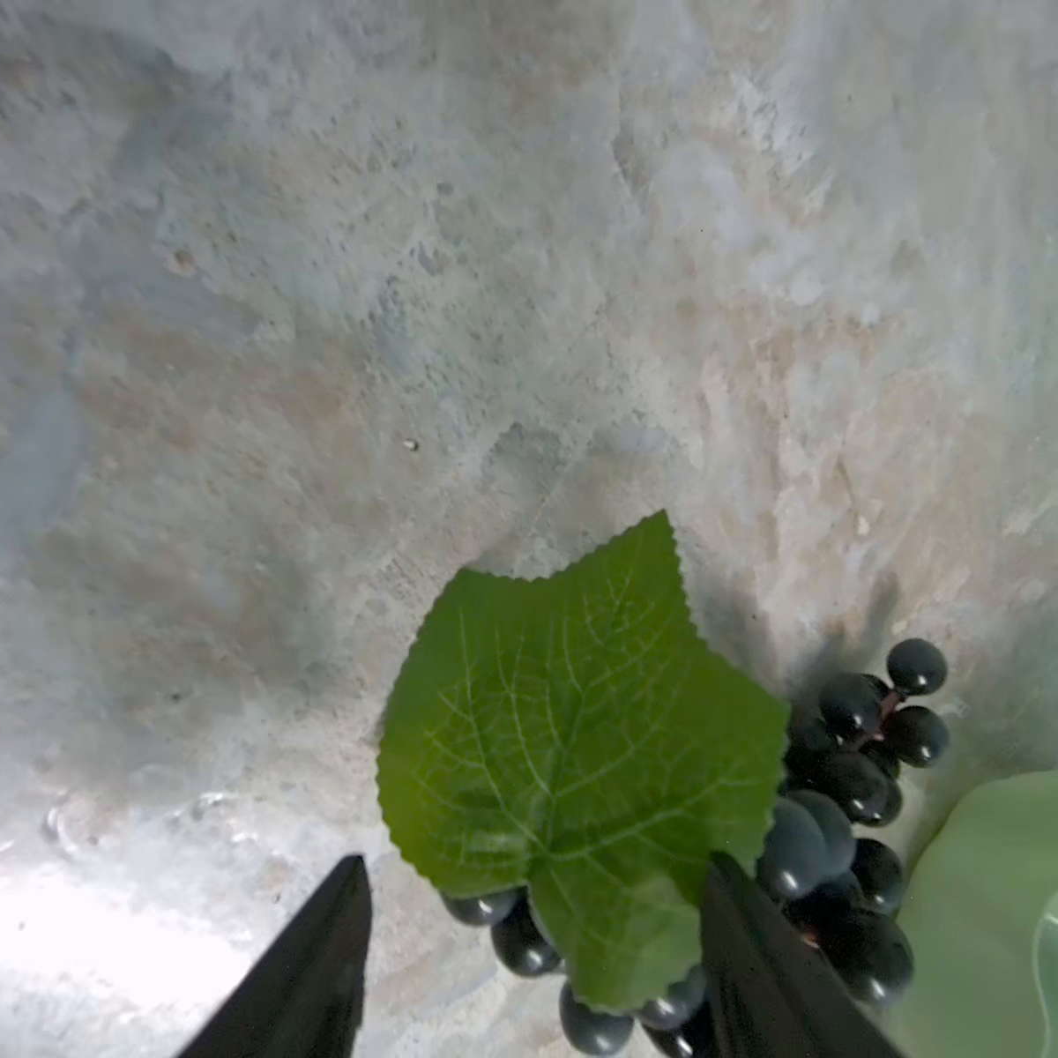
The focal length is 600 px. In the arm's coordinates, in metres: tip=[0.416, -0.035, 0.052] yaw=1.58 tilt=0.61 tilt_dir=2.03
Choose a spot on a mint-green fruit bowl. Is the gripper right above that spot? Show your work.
Mint-green fruit bowl: pixel (1040, 887)
Spot straight below the gripper: (510, 859)
Error right in the picture ≈ 0.209 m
Error up in the picture ≈ -0.089 m
Picture right, in the arm's axes = (cos(yaw), sin(yaw)) = (cos(1.58), sin(1.58)) = (-0.009, 1.000)
Picture up, in the arm's axes = (-sin(yaw), cos(yaw)) = (-1.000, -0.009)
Move = error right × picture right + error up × picture up = 0.209 × (-0.009, 1.000) + (-0.089) × (-1.000, -0.009) = (0.087, 0.210) m
New position = tip + move = (0.416, -0.035) + (0.087, 0.210) = (0.503, 0.175) m
Distance to move = √(0.087² + 0.210²) = 0.227 m
Lined up (within 0.02 m)? 0.227 ≥ 0.02, so no
